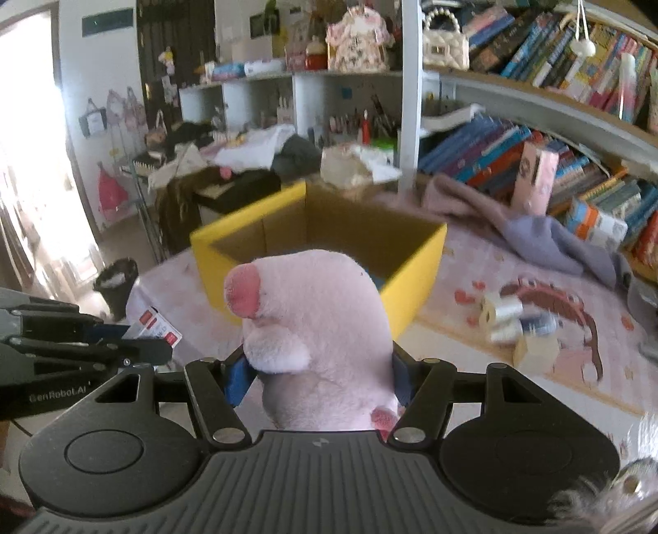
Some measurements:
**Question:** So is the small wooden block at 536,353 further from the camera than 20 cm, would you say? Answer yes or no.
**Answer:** yes

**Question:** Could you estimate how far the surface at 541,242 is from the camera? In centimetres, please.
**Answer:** around 45.8 cm

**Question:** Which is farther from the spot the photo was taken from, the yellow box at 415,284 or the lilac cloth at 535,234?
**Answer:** the lilac cloth

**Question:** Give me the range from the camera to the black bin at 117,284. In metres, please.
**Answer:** around 1.208 m

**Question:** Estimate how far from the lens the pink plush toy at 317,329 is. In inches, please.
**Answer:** around 4.2 in

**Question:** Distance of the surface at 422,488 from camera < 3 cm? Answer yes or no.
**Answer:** no

